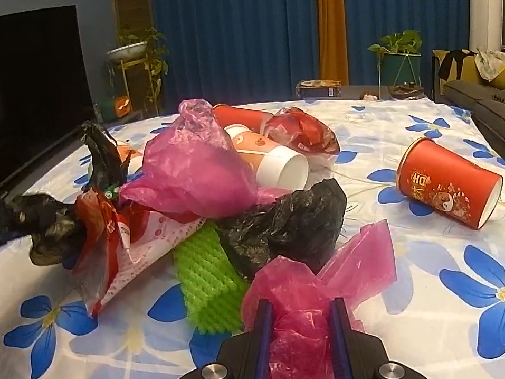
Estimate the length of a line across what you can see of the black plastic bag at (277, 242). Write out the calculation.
Actual span ≈ 7.3 cm
Endpoints: (230, 261), (343, 218)
Span in the image = √((343 − 230)² + (261 − 218)²) = 121 px
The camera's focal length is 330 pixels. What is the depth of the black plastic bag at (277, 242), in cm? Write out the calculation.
Distance = focal length × actual span ÷ span in the image = 330 × 7.3 ÷ 121 = 19.9 cm
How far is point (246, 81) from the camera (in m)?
3.08
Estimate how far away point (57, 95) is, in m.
1.38
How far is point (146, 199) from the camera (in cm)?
20.4
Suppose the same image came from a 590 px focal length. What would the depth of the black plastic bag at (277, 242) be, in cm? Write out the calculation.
Distance = focal length × actual span ÷ span in the image = 590 × 7.3 ÷ 121 = 35.6 cm
